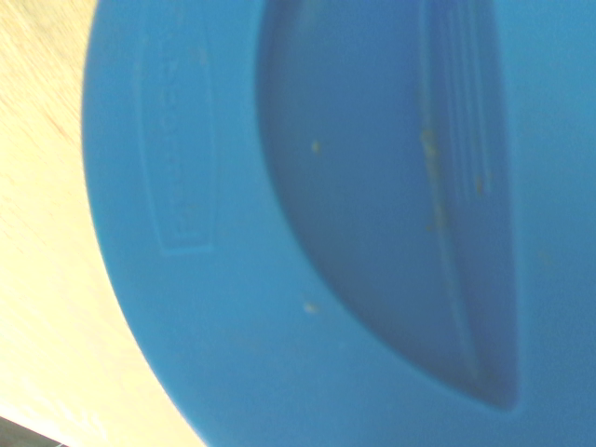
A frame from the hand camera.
- Tell me which of point <22, 23> and point <4, 160> is more distant from the lens.
- point <4, 160>
- Quick check: how far is point <22, 57> from point <28, 20>?
- 0.019 m
- What's the distance from my viewpoint to point <22, 57>?
- 0.269 m
- Is point <2, 315> further back in the scene than point <28, 20>? (yes/no)
- yes
- Where along the depth axis is point <3, 202>, counting from the camera?
- 0.323 m
- Could you tell me how far apart point <22, 23> and point <3, 202> really are?
- 0.110 m
- What distance is there between point <2, 315> and point <4, 160>?
- 0.137 m
